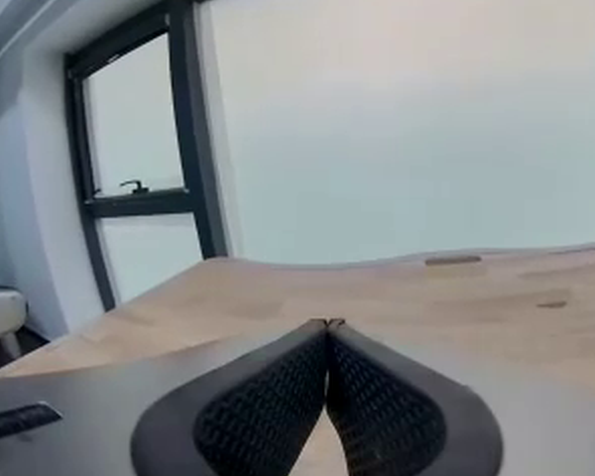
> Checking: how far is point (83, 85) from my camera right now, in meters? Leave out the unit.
1.357
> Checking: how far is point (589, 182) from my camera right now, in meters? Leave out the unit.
0.684
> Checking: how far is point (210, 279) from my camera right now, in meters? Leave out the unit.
0.735
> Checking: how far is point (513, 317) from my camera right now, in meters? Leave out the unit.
0.365
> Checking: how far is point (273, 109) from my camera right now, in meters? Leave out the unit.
1.014
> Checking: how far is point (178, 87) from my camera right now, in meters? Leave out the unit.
1.038
